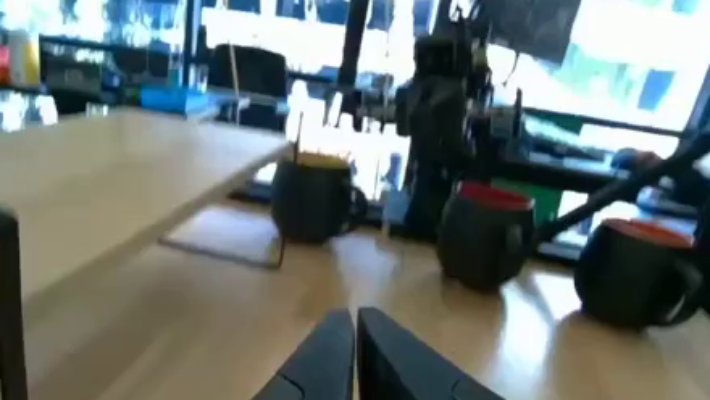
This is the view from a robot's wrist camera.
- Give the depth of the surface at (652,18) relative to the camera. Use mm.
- 3045 millimetres
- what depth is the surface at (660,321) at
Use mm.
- 561 millimetres
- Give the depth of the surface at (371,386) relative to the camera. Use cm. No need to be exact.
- 9 centimetres
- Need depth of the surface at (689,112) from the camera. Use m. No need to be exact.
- 3.14 metres
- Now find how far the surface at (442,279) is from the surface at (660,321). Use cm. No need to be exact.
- 22 centimetres
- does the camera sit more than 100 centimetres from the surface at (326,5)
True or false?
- true
